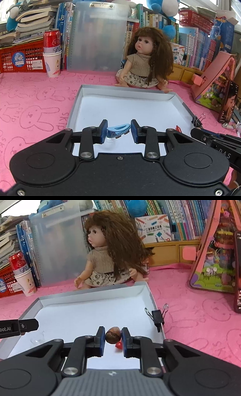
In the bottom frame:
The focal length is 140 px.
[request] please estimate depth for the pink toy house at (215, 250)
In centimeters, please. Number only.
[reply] 27.0
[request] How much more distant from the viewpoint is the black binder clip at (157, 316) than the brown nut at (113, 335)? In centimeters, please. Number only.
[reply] 8.7
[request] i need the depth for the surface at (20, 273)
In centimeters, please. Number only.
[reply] 43.8
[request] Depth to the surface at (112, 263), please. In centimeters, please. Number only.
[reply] 40.9
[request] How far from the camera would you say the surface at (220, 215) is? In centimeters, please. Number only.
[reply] 21.2
